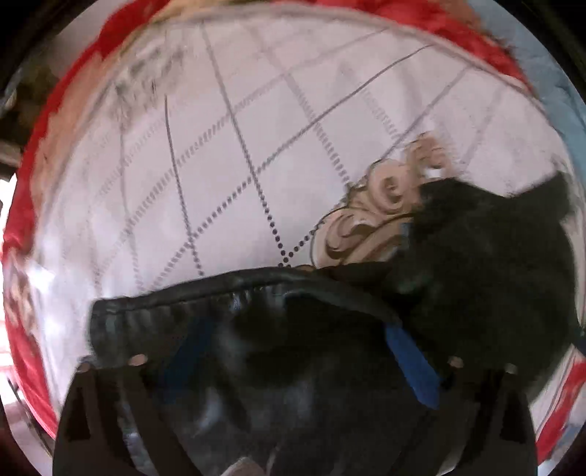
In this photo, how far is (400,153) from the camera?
0.14m

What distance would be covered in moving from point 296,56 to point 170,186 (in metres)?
0.17

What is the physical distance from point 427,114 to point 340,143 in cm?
9.9

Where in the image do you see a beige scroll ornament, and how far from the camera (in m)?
(370, 219), 0.138 m

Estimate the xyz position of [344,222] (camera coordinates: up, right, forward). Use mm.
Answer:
(16, 31, 138)

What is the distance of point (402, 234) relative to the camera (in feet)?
0.45

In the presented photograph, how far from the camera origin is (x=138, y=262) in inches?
5.34

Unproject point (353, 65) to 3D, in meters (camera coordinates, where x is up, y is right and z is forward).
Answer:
(0.172, 0.054, 0.153)

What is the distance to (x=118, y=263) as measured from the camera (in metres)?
0.14

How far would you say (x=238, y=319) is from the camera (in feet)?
0.42

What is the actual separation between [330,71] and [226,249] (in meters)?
0.18

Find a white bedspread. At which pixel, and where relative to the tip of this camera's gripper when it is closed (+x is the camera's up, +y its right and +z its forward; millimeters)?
(219, 182), offset (79, -51, 10)

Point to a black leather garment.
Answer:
(476, 256)

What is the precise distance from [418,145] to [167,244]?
20.4 cm

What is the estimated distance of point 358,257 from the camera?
13.7 centimetres

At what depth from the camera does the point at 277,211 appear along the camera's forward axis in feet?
0.45

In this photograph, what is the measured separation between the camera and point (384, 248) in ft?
0.45
